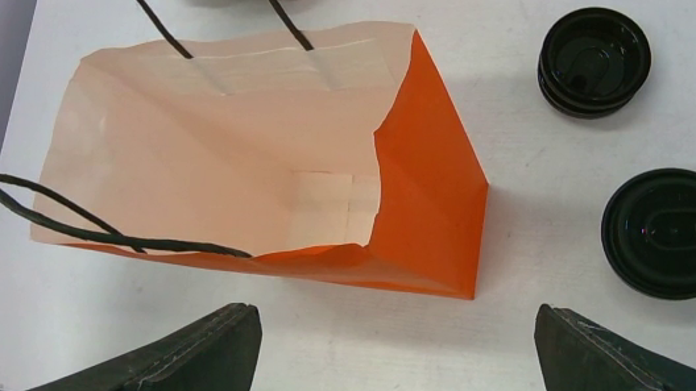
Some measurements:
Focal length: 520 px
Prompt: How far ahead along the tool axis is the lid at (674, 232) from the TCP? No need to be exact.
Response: Around 0.13 m forward.

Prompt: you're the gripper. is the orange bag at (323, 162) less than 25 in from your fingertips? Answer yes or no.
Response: yes

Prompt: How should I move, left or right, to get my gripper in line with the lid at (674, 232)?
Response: From what I can see, right.

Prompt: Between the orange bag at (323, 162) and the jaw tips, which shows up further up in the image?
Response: The orange bag at (323, 162) is further up in the image.

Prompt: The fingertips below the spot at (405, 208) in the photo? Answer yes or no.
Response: Yes.

